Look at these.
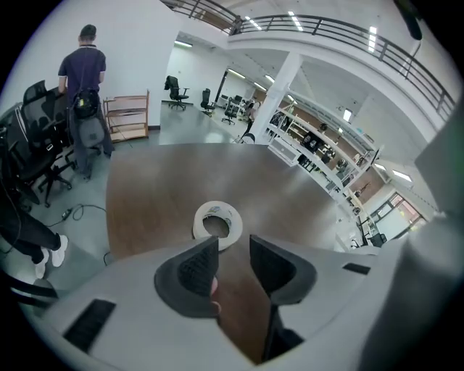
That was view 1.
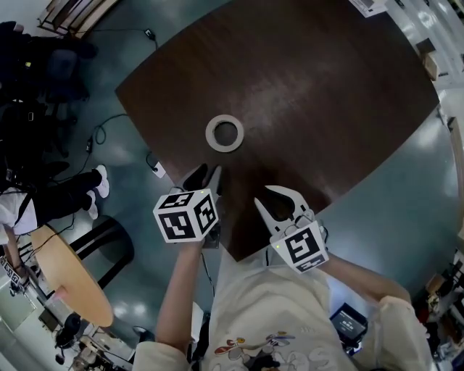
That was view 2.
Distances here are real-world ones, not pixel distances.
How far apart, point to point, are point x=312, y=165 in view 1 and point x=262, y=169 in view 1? Just about 5782 millimeters.
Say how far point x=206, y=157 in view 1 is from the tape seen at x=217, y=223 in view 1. I'd say 309 millimeters.
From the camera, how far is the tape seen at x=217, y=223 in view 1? 282 millimeters or so.
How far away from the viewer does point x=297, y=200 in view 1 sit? Point x=297, y=200 in view 1 sits about 514 millimeters away.
